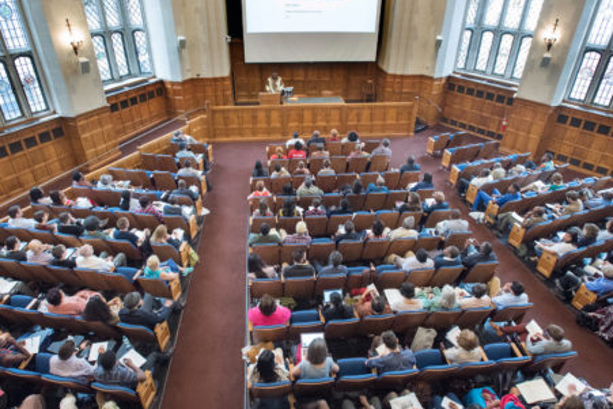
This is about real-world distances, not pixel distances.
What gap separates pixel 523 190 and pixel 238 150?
818 cm

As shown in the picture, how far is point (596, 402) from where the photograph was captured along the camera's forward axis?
433cm

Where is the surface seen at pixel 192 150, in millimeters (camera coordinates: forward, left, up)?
(10860, 3291, 1562)

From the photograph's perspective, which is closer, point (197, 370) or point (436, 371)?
point (436, 371)

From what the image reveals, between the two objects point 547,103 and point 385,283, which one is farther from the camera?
point 547,103

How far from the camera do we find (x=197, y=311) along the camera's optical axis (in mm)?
6332

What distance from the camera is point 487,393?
461 centimetres

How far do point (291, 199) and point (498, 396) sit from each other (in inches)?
181

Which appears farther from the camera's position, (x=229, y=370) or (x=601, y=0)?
(x=601, y=0)

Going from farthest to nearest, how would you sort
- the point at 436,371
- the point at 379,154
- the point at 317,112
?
the point at 317,112, the point at 379,154, the point at 436,371

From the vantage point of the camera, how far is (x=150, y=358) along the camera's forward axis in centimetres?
518

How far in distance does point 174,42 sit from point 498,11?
11562 mm

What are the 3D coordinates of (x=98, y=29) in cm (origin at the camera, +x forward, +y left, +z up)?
(1200, 665, 560)

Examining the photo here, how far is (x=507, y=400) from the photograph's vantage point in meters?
4.24

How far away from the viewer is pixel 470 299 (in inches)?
217

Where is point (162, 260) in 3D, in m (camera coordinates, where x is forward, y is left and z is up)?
(6.81, 2.61, -1.01)

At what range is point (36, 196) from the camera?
769 centimetres

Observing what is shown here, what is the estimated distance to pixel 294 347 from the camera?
17.6ft

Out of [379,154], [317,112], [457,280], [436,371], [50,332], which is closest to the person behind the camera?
[436,371]

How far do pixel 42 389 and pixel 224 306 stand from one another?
2664 mm

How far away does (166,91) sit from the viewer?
14052mm

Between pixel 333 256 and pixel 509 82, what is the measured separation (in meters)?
11.5

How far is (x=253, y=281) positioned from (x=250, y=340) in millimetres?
917
